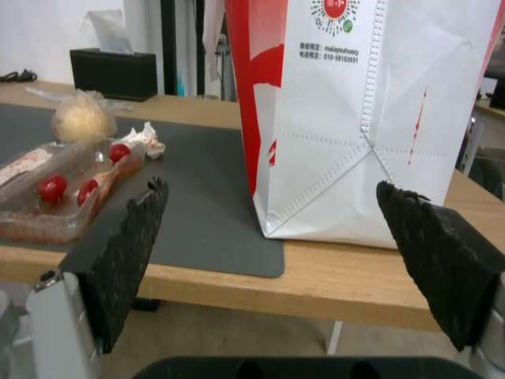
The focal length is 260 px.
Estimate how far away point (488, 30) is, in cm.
24.0
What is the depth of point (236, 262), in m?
0.28
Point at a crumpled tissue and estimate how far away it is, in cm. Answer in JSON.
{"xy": [141, 139], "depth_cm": 43.5}
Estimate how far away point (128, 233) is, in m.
0.10
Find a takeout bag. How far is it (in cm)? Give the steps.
Pixel: (363, 116)
Edge pixels: (241, 124), (467, 124)
Apparent size = 467 - 241 = 226 px
True size ≈ 24.3 cm
Distance from the camera = focal length · true size / apparent size = 260 · 24.3 / 226 = 28.0 cm
